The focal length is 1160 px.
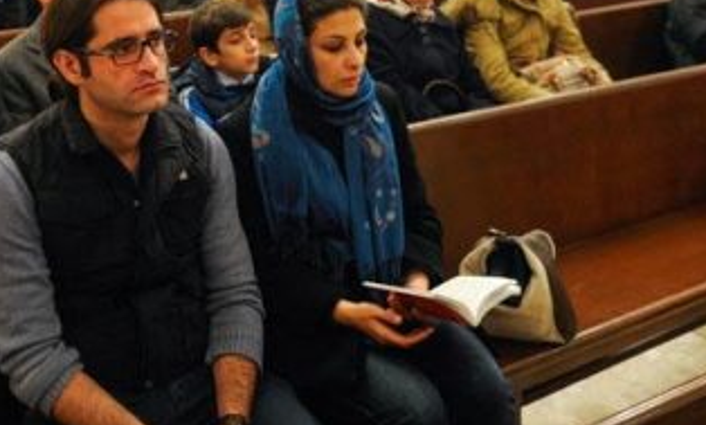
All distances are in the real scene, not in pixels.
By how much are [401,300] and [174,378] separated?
18.2 inches

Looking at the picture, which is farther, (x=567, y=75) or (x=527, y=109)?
(x=567, y=75)

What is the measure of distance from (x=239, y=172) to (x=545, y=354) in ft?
2.73

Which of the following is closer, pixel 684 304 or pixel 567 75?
pixel 684 304

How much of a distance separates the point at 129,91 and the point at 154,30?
0.42 ft

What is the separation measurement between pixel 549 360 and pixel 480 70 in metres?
1.63

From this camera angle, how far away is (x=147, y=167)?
84.0 inches

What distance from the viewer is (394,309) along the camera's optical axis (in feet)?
7.62

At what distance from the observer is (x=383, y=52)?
3.88 m

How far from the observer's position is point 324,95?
2.38 m

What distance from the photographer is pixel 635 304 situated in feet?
9.72

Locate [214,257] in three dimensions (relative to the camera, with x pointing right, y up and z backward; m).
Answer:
(-0.27, -0.09, -2.25)

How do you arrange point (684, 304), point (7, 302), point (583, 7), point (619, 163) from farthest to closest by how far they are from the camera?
point (583, 7)
point (619, 163)
point (684, 304)
point (7, 302)

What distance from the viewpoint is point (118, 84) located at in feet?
6.71

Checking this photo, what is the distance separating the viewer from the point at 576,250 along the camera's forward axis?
11.0 ft

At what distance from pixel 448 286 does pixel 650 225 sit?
1.39 meters

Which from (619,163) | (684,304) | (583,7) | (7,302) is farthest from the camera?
(583,7)

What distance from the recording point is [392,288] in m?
2.20

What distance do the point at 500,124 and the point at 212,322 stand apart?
1.25 meters

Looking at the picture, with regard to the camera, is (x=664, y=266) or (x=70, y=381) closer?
(x=70, y=381)

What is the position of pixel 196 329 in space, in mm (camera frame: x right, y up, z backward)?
(-296, -220, -2216)

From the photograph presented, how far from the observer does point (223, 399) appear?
2138 mm

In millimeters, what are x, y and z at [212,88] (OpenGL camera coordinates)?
(-367, 323, -3009)
